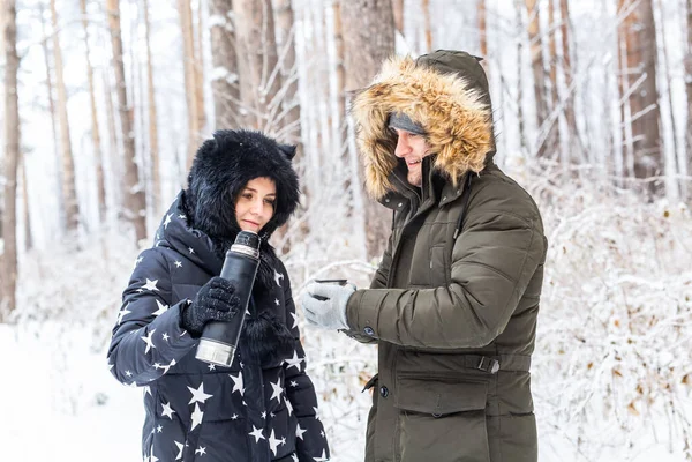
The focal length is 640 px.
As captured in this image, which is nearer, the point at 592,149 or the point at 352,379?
the point at 352,379

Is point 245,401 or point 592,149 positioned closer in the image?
point 245,401

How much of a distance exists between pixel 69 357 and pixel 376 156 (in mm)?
5182

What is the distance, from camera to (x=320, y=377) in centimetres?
425

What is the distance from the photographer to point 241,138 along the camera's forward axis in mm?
2266

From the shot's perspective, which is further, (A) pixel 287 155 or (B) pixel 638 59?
(B) pixel 638 59

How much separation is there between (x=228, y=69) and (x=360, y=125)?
5.53 meters

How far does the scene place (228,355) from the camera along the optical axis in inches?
68.6

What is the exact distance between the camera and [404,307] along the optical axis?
1.71 meters

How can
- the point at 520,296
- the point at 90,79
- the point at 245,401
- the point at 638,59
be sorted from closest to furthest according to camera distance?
the point at 520,296
the point at 245,401
the point at 638,59
the point at 90,79

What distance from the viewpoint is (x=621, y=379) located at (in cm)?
379

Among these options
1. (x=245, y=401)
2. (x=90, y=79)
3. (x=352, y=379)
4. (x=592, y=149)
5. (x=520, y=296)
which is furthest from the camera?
(x=90, y=79)

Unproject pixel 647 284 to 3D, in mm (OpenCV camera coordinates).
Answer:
(1640, 292, 3473)

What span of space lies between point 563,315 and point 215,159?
9.32 ft

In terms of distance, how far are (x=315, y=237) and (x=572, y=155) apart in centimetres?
396

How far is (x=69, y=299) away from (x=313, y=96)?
460 inches

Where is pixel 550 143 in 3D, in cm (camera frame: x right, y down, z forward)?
(228, -97, 711)

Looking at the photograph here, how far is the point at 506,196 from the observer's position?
1.76 meters

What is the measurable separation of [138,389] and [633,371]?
3735mm

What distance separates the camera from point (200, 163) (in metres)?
2.22

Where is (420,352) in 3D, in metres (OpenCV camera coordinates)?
(0.22, 0.35, 1.85)

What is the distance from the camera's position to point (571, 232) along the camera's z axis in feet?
12.8
